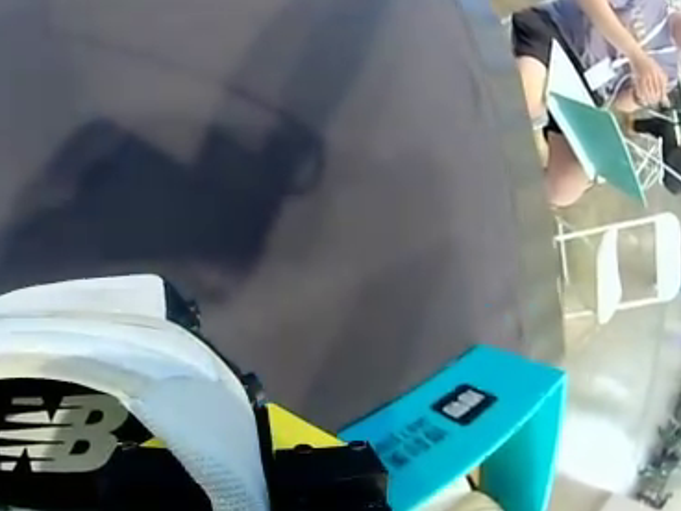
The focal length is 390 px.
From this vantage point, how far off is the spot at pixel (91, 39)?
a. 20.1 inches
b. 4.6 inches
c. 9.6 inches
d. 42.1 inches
c.
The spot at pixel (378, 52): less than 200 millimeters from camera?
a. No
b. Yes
a.
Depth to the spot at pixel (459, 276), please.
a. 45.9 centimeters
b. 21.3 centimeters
a.
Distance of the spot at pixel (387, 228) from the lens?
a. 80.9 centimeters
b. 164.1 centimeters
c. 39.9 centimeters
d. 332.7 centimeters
c.
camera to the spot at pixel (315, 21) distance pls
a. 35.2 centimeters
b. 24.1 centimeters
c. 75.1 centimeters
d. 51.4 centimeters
a.
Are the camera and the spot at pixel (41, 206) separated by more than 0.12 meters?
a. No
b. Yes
b.
